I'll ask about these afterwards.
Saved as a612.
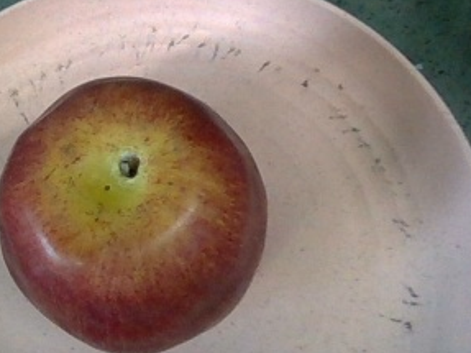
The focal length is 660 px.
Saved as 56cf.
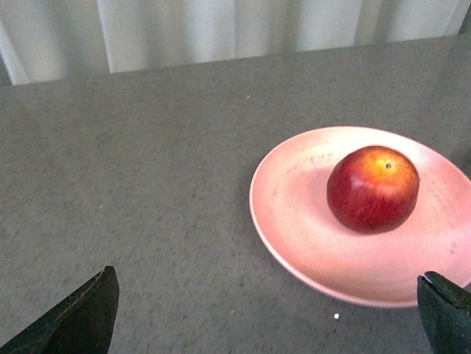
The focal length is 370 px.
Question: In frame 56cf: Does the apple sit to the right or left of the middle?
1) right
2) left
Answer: 1) right

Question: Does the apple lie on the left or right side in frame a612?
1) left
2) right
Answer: 1) left

